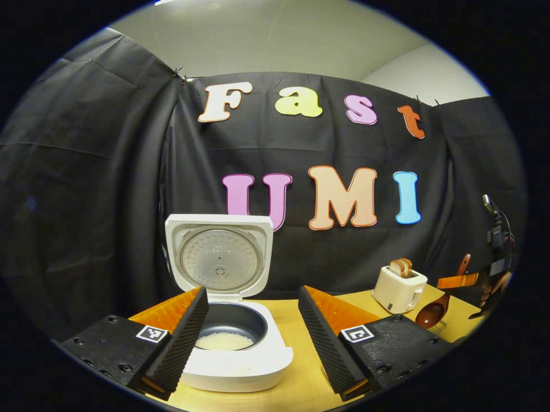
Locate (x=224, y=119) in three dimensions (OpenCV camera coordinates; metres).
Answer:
(-0.238, -0.492, 0.790)

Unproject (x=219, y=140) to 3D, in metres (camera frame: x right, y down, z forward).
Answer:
(-0.254, -0.352, 0.780)

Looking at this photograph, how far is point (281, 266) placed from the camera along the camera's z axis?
749 millimetres

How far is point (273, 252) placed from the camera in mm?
751

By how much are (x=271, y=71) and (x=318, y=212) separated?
978 mm

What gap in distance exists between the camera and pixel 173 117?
72.8cm

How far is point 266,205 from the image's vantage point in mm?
768

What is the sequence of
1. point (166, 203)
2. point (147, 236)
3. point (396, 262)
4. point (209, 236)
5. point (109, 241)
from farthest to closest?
point (166, 203) → point (147, 236) → point (396, 262) → point (109, 241) → point (209, 236)

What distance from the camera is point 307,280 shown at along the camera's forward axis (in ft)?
2.46

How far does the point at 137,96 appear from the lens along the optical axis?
46.0 centimetres

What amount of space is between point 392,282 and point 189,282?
0.64 metres

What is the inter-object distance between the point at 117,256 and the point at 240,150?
2.344 ft

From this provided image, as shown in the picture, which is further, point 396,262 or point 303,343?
point 396,262

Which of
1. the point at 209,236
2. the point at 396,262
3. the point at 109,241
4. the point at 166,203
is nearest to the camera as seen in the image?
the point at 209,236

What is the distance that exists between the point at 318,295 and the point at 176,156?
0.84m

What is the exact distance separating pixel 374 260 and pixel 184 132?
1.14 metres

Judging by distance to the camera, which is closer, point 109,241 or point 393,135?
point 109,241

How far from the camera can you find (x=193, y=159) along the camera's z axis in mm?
766

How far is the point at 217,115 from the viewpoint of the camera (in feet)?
2.60

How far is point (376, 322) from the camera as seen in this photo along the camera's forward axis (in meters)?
0.07

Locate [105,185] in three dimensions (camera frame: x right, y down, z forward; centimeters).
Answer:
(-54.1, -7.9, 39.7)

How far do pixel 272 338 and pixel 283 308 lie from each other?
1.323 feet

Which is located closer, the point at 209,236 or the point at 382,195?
the point at 209,236
